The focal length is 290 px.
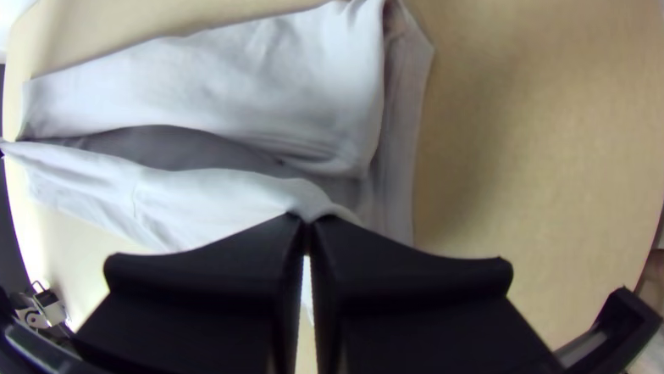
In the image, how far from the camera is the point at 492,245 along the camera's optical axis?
0.19 meters

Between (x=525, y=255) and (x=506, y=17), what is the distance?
0.17m

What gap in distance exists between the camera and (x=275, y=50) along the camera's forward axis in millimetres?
168

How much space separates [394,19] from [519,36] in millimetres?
92

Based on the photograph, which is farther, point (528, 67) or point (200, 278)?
point (528, 67)

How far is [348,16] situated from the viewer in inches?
5.91

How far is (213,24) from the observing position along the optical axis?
7.48 inches

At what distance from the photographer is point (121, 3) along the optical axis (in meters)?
0.20

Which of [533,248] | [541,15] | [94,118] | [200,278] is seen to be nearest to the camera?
[200,278]

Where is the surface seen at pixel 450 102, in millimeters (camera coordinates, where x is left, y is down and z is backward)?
(-77, -52, -171)

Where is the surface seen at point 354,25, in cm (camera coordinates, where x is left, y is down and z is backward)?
(-1.5, -9.3, -15.0)

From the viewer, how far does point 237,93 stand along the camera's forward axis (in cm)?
17.6

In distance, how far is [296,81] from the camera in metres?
0.17

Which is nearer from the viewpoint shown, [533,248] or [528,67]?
[528,67]

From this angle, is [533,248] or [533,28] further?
[533,248]

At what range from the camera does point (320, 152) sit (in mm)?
176

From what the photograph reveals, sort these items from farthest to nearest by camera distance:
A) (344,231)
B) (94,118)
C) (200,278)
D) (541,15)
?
(94,118), (541,15), (344,231), (200,278)

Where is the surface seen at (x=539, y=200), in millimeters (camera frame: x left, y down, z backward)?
(-150, 17, -173)

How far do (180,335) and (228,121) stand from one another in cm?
16.7

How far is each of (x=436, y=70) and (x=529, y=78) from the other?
7.0cm

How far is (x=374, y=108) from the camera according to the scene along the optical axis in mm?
162

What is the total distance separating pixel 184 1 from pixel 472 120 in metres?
0.25

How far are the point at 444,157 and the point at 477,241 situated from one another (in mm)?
67
